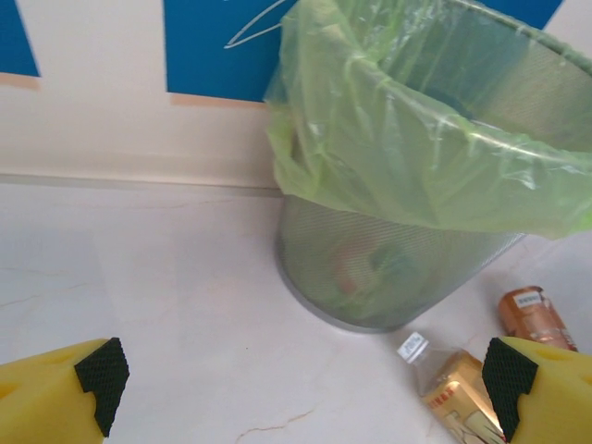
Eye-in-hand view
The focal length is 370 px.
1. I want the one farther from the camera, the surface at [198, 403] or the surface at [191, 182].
surface at [191, 182]
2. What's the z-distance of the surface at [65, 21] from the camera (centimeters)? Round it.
34
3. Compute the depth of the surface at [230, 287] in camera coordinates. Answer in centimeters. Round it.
41
